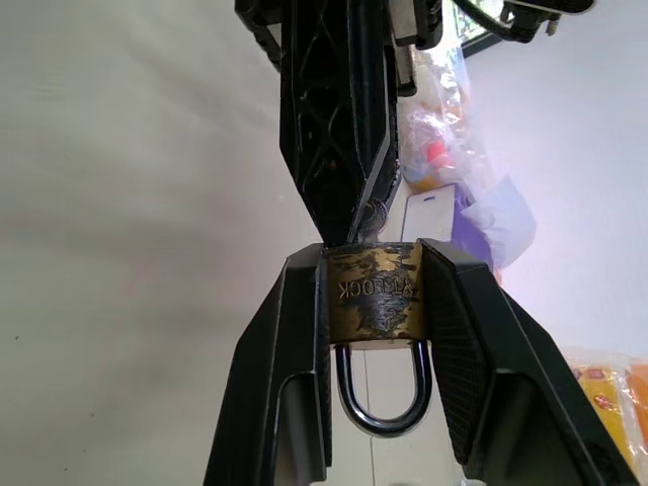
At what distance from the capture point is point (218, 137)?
0.726 ft

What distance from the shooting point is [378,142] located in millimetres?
96

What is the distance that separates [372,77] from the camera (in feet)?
0.312

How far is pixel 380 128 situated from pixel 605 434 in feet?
0.237

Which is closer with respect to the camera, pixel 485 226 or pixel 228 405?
pixel 228 405

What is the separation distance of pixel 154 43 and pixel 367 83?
0.512 feet

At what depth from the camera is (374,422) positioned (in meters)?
0.086

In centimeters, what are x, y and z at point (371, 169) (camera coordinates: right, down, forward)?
(1.2, -1.7, 9.5)

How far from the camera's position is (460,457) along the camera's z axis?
0.228 ft

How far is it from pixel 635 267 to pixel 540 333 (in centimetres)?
60.2

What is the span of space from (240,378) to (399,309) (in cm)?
3.9

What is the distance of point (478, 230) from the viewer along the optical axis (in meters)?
0.404

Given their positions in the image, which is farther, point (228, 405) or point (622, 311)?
point (622, 311)

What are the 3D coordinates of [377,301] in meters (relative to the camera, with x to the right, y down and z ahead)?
(0.013, 0.013, 0.087)

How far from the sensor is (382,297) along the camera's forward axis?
0.087 meters

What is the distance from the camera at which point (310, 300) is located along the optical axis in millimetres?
73

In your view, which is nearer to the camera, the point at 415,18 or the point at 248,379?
the point at 248,379
